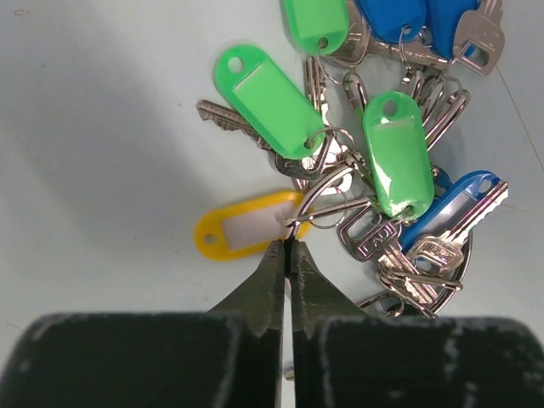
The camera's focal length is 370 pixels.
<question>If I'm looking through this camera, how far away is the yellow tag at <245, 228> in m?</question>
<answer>Approx. 0.147 m</answer>
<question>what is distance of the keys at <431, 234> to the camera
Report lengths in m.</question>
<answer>Approx. 0.148 m</answer>
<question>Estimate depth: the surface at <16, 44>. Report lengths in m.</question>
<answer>Approx. 0.129 m</answer>
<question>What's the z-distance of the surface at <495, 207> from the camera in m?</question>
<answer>Approx. 0.157 m</answer>
